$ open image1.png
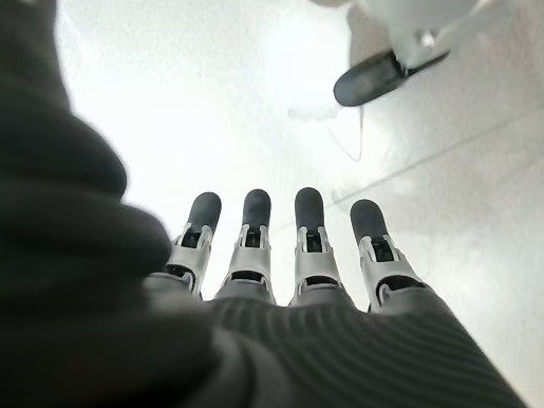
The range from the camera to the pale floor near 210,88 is 575 mm.
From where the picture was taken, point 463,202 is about 539 mm away.
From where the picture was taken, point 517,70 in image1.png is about 496 mm away.
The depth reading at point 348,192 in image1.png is 564 mm.
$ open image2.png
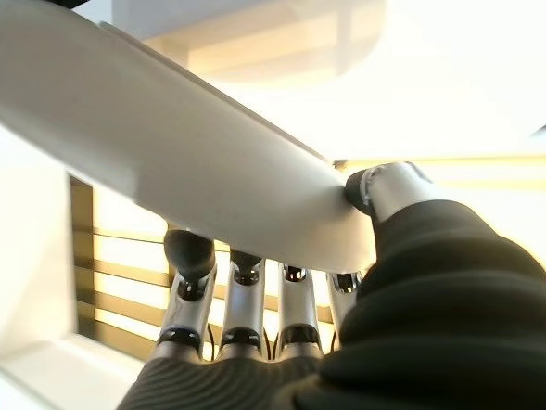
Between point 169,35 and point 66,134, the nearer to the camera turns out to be point 66,134.
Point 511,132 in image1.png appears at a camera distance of 512 mm.
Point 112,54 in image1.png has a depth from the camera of 589 mm.
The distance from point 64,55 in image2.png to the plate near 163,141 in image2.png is 35 mm.
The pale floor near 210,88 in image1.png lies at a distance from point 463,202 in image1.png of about 483 mm.
